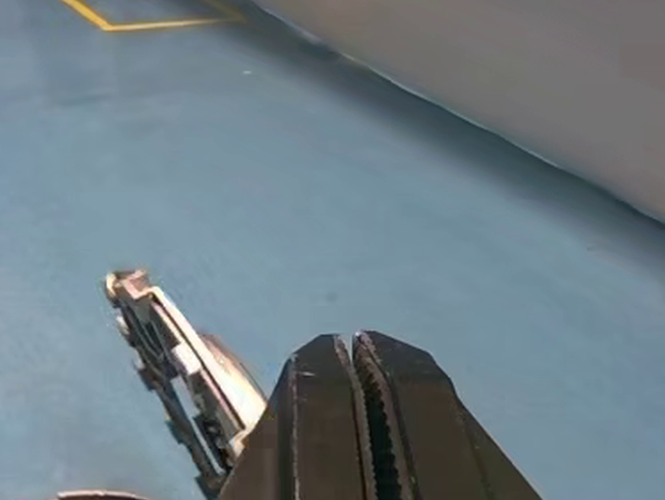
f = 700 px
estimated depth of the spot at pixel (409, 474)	6.7 centimetres
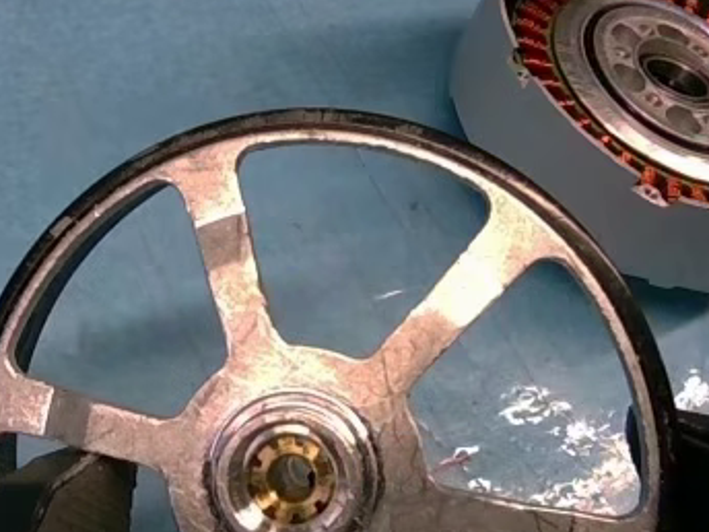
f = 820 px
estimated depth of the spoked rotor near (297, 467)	8.9 centimetres
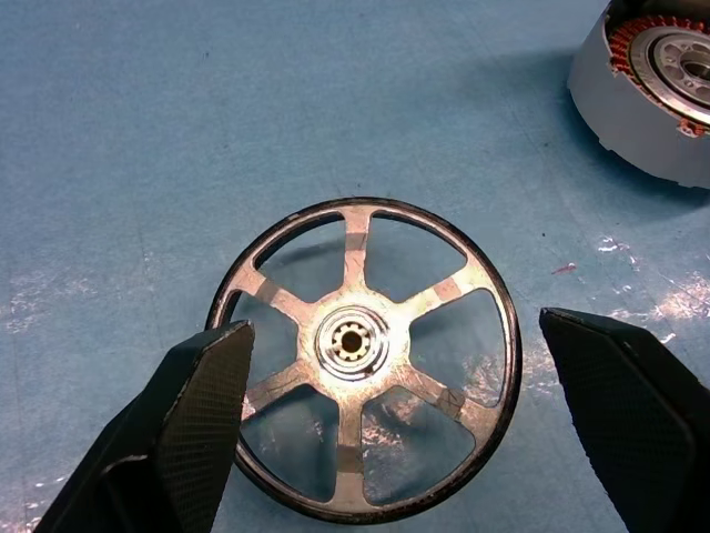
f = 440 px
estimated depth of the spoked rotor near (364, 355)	10.4 centimetres
